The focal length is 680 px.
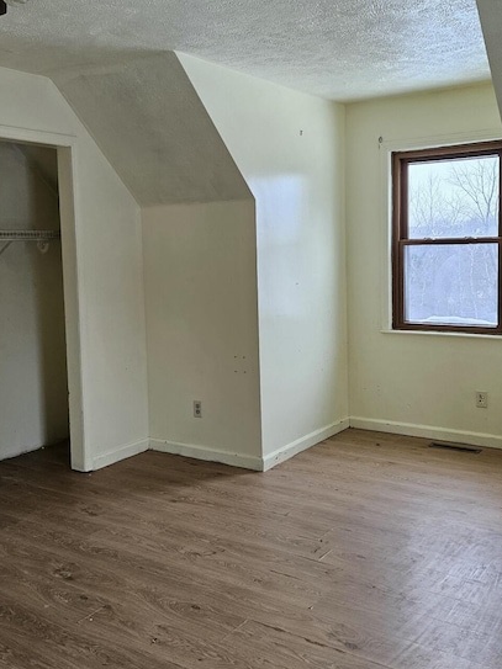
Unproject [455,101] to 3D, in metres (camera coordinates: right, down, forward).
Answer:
(1.37, -1.56, 4.48)

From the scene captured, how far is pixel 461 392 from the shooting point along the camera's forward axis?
474 cm

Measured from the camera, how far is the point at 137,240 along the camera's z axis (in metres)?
4.61

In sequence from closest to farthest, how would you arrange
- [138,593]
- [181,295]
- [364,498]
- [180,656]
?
1. [180,656]
2. [138,593]
3. [364,498]
4. [181,295]

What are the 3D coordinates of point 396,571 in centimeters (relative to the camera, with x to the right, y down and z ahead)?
(63, 102, 299)

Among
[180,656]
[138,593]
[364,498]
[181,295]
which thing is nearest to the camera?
[180,656]

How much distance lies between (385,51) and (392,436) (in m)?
2.71

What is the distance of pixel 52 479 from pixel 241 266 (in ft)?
5.80

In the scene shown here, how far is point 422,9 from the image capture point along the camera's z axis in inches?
112

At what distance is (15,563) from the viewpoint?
3148 millimetres

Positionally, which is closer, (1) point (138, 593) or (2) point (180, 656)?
(2) point (180, 656)

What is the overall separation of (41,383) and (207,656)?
2.93 metres

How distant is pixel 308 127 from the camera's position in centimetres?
458

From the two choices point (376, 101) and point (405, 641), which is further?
point (376, 101)

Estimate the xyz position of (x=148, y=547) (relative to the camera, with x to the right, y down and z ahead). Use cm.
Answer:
(-49, 101, 328)

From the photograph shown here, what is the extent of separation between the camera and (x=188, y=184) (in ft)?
13.9

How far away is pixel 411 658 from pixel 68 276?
2901 millimetres

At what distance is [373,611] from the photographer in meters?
2.67

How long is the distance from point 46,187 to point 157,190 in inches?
39.2

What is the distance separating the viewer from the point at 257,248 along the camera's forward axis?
415 centimetres

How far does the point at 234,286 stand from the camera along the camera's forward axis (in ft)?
14.0

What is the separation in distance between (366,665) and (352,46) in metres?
2.79

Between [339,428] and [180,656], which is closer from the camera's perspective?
[180,656]
